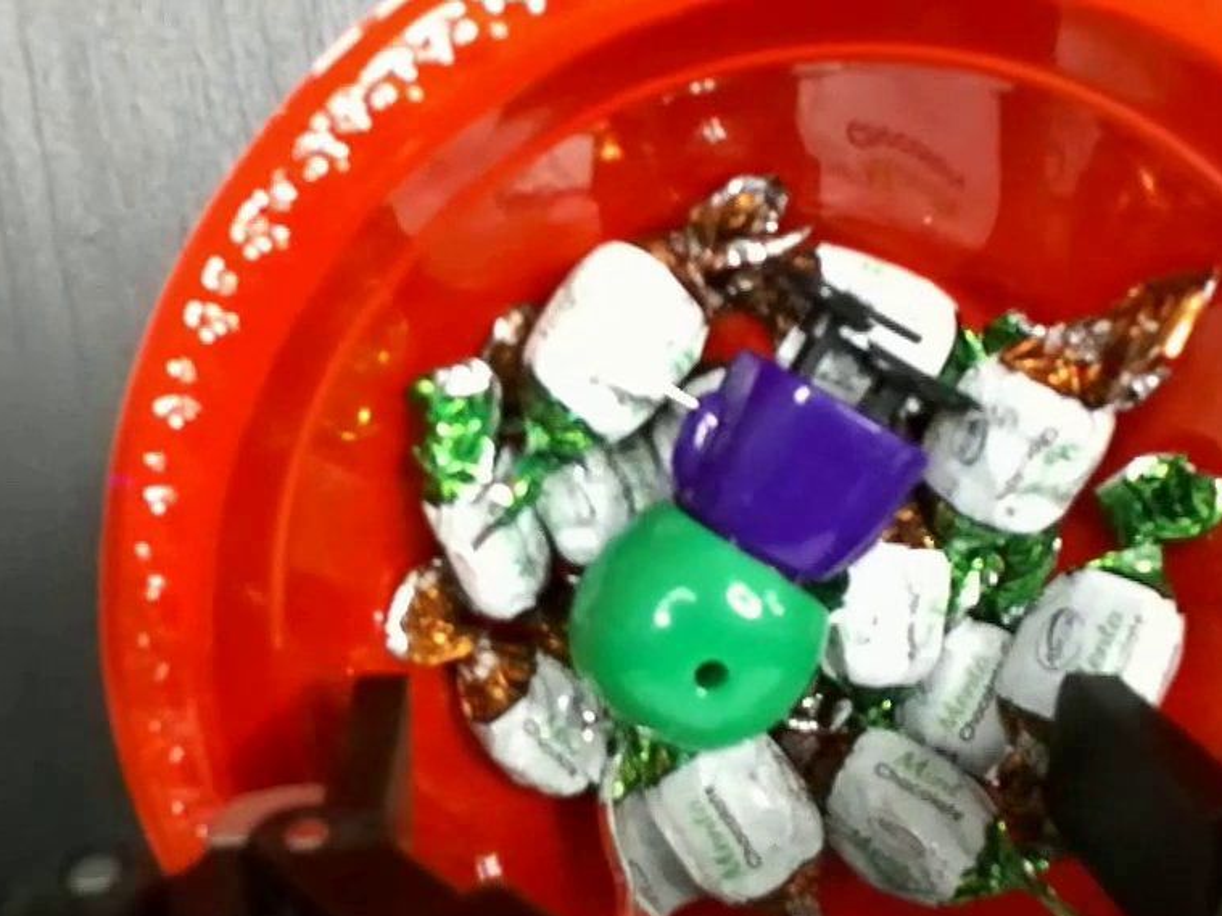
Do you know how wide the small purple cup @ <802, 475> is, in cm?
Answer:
2.9 cm or so.
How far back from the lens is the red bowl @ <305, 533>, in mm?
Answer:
154 mm.
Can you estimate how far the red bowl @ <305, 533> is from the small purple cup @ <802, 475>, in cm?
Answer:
Around 6.4 cm, point to point.
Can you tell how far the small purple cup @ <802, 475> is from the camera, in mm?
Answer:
It's roughly 145 mm from the lens.
